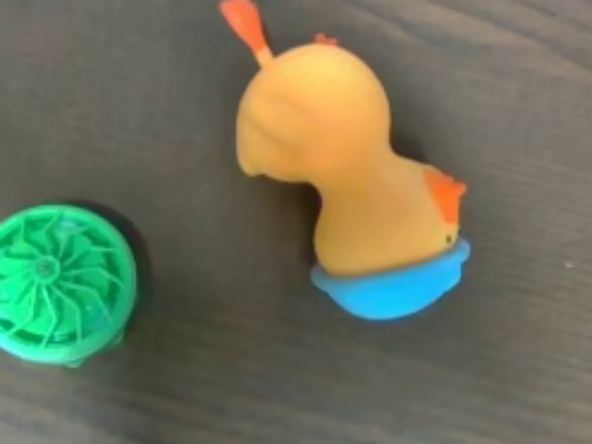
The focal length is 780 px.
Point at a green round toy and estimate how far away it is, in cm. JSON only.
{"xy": [53, 263], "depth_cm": 24.4}
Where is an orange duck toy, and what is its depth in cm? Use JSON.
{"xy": [313, 115], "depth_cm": 25.1}
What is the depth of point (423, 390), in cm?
28.3
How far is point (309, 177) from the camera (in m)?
0.260
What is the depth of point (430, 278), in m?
0.251
